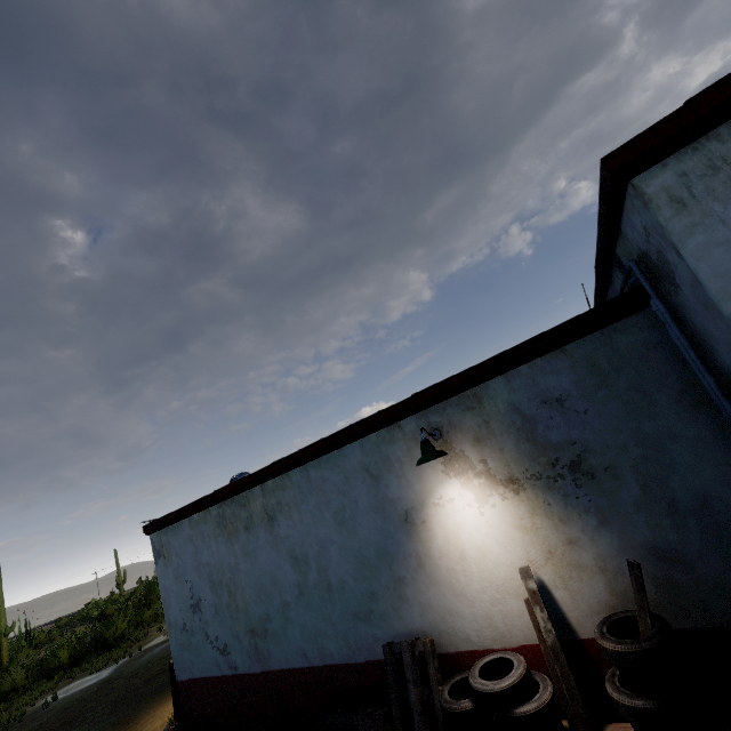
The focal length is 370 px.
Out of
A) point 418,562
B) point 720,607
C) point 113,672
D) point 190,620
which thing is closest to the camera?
point 720,607

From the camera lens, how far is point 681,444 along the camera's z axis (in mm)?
3898

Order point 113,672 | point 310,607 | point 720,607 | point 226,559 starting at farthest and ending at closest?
point 113,672 → point 226,559 → point 310,607 → point 720,607

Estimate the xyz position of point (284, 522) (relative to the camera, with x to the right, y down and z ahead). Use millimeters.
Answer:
(-1485, 2895, 6738)

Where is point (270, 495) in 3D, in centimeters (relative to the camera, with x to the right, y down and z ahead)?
(-182, 247, 697)

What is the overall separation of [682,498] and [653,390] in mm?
1162

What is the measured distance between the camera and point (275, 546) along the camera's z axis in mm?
6824

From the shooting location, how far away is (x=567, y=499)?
4.42m

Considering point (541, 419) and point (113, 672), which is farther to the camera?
point (113, 672)

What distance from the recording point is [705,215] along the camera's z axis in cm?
268

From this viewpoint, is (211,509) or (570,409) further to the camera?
(211,509)

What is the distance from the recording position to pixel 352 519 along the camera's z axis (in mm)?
5984

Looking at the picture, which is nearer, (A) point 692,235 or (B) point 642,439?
(A) point 692,235

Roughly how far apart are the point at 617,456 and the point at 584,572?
1433mm

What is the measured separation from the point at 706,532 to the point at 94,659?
29.1m

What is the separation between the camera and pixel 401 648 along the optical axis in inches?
204

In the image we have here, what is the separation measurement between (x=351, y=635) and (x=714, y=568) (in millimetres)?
4915

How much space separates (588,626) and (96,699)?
1808 cm

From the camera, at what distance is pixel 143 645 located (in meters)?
20.7

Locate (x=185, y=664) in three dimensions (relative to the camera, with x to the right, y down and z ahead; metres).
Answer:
(-3.95, 6.55, 8.02)

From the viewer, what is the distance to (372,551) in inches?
227

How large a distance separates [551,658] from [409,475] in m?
2.62

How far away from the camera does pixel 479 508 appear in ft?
16.2
